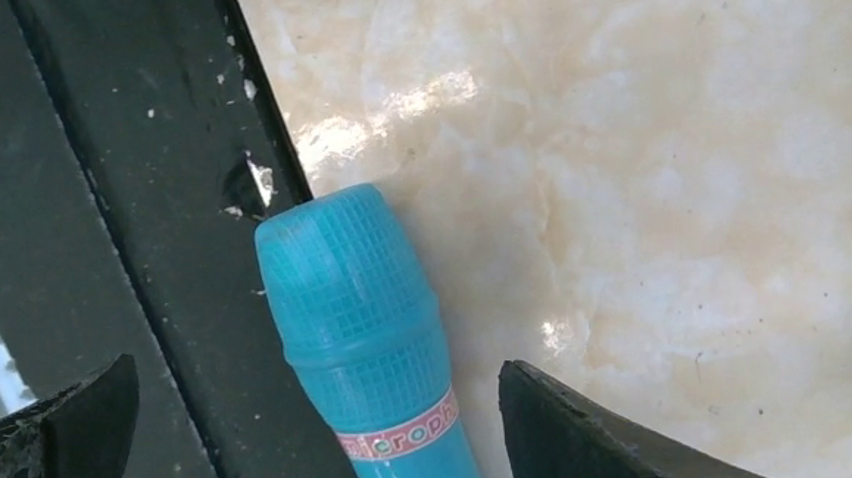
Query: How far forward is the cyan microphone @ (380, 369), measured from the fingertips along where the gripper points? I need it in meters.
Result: 0.009 metres.
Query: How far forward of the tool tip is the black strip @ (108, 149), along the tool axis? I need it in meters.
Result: 0.083 metres.
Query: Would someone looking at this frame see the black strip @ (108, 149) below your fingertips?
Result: No.
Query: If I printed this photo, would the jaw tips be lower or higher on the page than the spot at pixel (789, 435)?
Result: Higher.
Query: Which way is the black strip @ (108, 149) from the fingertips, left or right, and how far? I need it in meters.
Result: 0.068 metres left.
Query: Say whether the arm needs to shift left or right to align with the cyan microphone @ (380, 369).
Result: Right.
